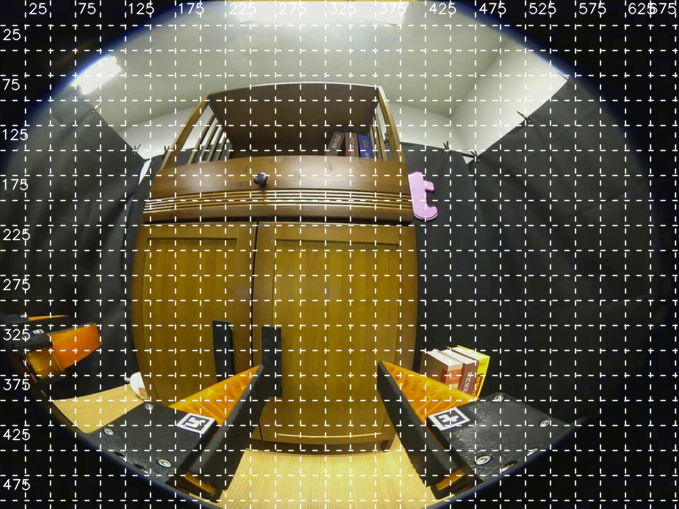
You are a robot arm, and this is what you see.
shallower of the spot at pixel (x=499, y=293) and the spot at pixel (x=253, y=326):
spot at pixel (x=253, y=326)
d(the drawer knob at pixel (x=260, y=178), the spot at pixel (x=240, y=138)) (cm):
72.5
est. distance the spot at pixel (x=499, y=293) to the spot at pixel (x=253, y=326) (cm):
123.0
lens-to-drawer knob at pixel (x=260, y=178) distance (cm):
39.8
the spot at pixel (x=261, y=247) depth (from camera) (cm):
38.6
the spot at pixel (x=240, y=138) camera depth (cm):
86.5
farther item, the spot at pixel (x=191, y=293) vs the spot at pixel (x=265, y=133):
spot at pixel (x=265, y=133)
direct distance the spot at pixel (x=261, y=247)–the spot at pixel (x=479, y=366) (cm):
62.8
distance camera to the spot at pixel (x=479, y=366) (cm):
44.5
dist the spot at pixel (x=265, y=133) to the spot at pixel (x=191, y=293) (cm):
87.0
